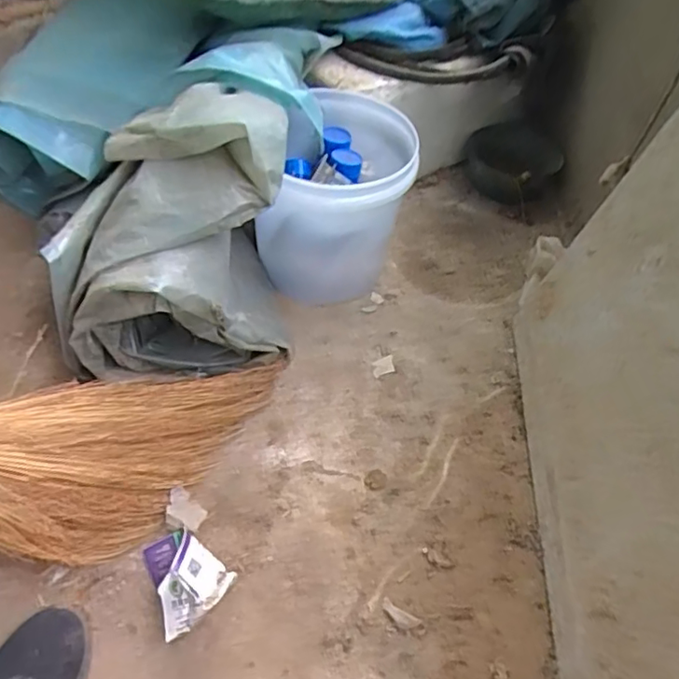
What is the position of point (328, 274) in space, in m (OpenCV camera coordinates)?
(-0.016, -0.094, 0.855)

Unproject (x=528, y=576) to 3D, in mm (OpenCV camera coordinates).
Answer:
(219, 275, 684)

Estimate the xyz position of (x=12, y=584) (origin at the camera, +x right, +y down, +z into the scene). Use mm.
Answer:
(-349, 262, 631)

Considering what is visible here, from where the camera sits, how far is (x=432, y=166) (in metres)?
1.083

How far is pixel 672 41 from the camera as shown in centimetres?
74.0

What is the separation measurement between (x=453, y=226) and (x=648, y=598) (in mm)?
671

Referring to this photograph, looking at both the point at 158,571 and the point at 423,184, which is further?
the point at 423,184

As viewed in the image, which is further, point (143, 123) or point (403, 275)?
point (403, 275)

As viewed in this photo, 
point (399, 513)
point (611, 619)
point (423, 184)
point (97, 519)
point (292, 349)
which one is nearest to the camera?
point (611, 619)

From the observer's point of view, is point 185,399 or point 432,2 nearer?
point 185,399

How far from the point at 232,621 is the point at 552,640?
348 mm

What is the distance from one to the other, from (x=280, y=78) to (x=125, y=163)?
21.3cm

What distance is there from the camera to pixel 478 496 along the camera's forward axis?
0.743m

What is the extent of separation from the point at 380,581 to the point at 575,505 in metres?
0.235

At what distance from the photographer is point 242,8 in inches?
27.23

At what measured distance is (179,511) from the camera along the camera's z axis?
0.690m

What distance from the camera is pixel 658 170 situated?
2.104ft

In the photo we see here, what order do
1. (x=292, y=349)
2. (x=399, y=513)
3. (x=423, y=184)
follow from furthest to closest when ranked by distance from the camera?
(x=423, y=184) > (x=292, y=349) > (x=399, y=513)

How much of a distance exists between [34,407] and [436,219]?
0.707 metres

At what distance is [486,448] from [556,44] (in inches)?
28.75

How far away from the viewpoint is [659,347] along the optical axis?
22.89 inches

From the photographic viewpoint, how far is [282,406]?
31.68 inches

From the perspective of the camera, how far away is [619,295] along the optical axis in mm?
660
